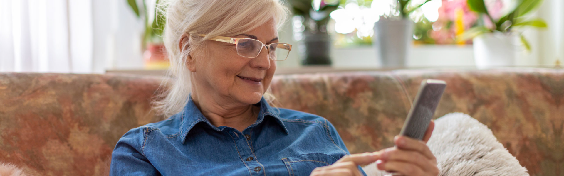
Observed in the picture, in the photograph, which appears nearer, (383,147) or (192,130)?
(192,130)

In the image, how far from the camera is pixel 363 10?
2.49 m

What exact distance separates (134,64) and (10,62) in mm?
790

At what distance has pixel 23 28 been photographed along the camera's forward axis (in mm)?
1396

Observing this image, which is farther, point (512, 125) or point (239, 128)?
point (512, 125)

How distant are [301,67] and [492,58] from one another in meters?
1.11

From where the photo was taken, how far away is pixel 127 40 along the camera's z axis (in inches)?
81.7

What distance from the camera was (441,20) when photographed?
8.31ft

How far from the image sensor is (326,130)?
108cm

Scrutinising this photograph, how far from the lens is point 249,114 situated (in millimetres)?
1120

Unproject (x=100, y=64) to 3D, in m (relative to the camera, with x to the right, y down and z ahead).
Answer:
(-0.88, -0.11, 1.73)

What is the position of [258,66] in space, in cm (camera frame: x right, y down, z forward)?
(-6, -6, 97)

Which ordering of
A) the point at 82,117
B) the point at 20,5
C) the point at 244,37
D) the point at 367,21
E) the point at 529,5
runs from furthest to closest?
the point at 367,21 → the point at 529,5 → the point at 20,5 → the point at 82,117 → the point at 244,37

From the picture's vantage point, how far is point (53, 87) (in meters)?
1.14

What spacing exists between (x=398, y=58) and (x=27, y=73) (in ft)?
5.59

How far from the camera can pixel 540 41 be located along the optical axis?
7.69 ft

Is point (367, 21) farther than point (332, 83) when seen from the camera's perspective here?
Yes

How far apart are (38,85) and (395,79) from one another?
1261 millimetres

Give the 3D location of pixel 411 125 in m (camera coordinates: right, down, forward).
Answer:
(0.23, 0.07, 0.64)

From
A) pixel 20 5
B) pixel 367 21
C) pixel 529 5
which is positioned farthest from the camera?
pixel 367 21

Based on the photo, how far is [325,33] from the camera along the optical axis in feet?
6.82

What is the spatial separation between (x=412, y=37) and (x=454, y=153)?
1.26 m

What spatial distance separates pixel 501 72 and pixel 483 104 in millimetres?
186
